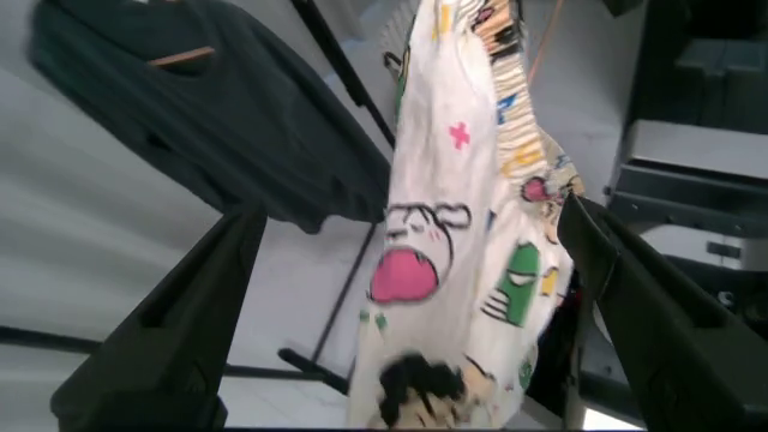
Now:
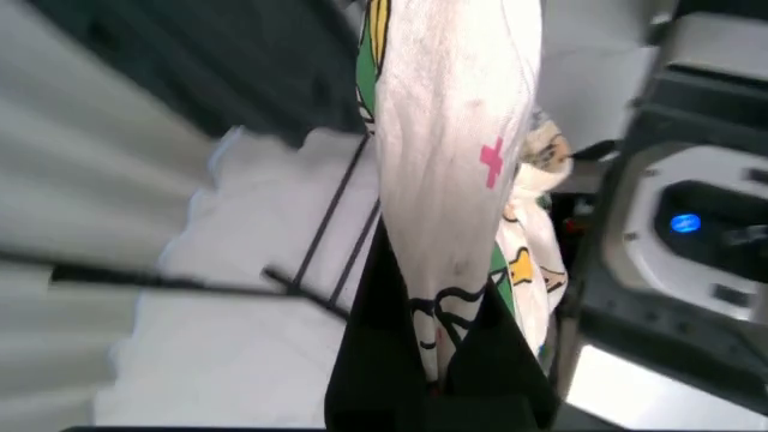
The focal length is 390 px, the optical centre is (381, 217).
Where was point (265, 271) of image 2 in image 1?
[282, 353]
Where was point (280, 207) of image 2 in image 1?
[296, 287]
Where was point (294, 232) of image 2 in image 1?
[310, 312]
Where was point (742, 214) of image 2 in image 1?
[711, 282]
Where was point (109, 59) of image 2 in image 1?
[155, 163]
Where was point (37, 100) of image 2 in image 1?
[84, 197]
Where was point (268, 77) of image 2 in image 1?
[291, 173]
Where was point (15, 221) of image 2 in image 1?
[48, 308]
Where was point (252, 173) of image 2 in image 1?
[270, 256]
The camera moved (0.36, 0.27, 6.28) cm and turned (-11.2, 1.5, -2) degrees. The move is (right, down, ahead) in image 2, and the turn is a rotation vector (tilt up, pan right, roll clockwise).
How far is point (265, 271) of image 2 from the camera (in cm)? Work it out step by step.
In image 1: (282, 353)
Lens distortion: small
Corrected for the turn = (282, 353) rotated by (11.2, -1.5, 2) degrees = (273, 269)
Disparity in x = 273 - 265 = 8 px, too small to triangulate
Depth by eye: about 128.9 cm
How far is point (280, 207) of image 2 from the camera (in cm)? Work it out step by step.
In image 1: (296, 287)
Lens distortion: small
Corrected for the turn = (296, 287) rotated by (11.2, -1.5, 2) degrees = (286, 207)
Disparity in x = 286 - 280 = 6 px, too small to triangulate
Depth by eye: about 135.7 cm
